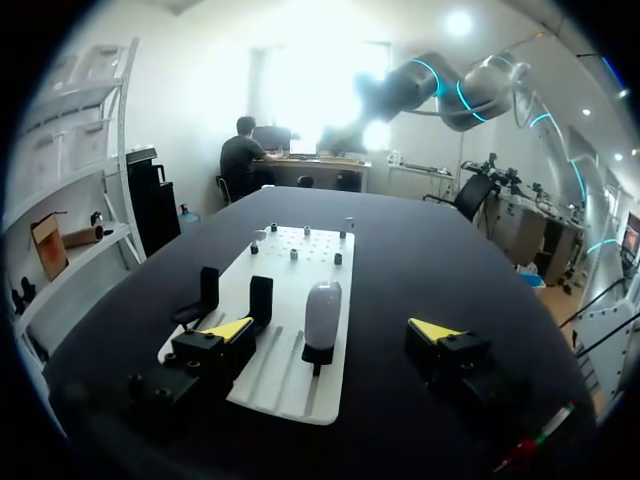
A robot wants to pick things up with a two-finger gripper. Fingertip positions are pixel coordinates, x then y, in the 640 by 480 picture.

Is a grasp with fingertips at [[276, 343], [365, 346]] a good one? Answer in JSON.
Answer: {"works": false, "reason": "slips"}

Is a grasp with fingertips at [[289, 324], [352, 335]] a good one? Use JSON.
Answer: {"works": true}

